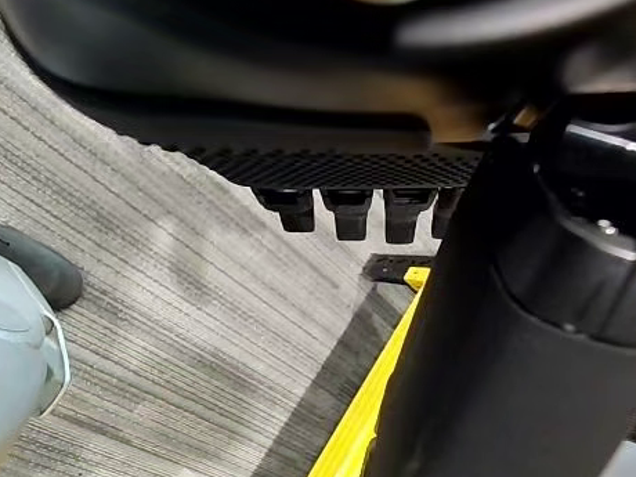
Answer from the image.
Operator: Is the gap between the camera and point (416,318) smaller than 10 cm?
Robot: Yes
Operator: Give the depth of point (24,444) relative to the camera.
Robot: 53.1 cm from the camera.
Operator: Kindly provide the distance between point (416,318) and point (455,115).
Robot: About 4.2 cm apart.
